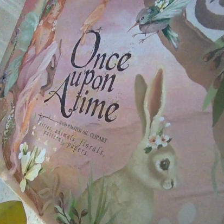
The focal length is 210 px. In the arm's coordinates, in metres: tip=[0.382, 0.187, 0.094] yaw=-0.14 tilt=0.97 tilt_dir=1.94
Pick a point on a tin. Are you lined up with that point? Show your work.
Tin: pixel (129, 108)
Going straight down, the gripper lands at: (127, 211)
Offset right in the picture ≈ 0.006 m
Offset up in the picture ≈ 0.045 m
Picture right, in the arm's axes = (cos(yaw), sin(yaw)) = (cos(-0.14), sin(-0.14)) = (0.990, -0.140)
Picture up, in the arm's axes = (-sin(yaw), cos(yaw)) = (0.140, 0.990)
Move = offset right · picture right + offset up · picture up = 0.006 · (0.990, -0.140) + 0.045 · (0.140, 0.990) = (0.012, 0.044) m
Goal = tip + move = (0.382, 0.187) + (0.012, 0.044) = (0.394, 0.231) m
Length of the move = √(0.012² + 0.044²) = 0.046 m
Lined up (within 0.02 m)? 0.046 ≥ 0.02, so no
